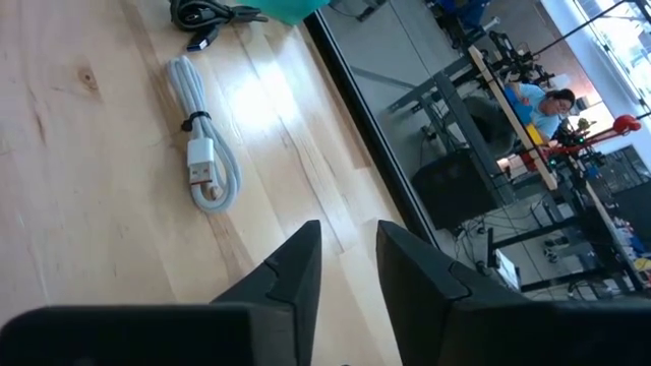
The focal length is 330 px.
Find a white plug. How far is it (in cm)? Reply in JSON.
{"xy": [199, 146], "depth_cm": 19.1}
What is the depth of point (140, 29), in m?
0.22
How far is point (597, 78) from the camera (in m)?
3.42
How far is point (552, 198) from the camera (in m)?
2.68
